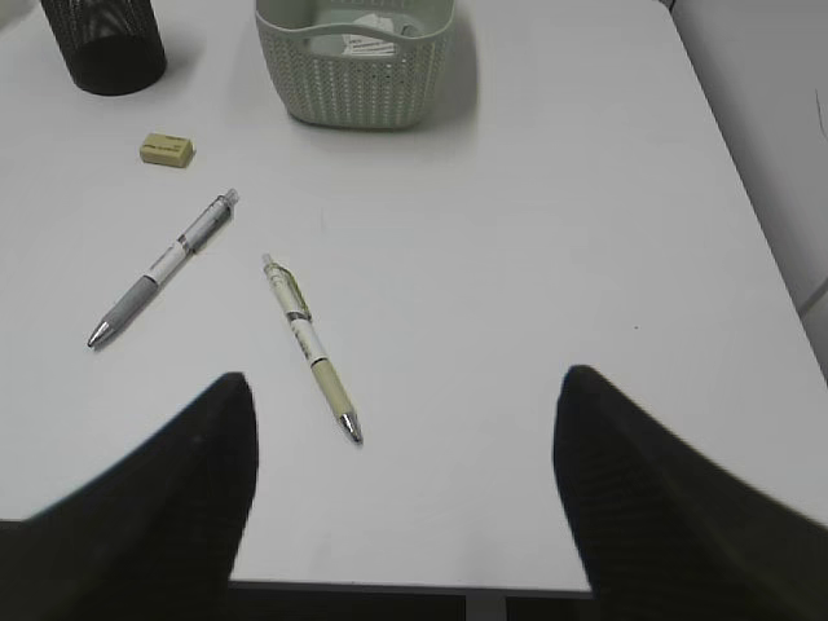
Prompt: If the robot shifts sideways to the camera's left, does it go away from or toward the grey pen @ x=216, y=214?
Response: toward

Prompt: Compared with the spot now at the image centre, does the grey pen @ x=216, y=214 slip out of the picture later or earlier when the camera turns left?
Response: later

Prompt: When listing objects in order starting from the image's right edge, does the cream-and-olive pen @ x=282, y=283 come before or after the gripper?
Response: after

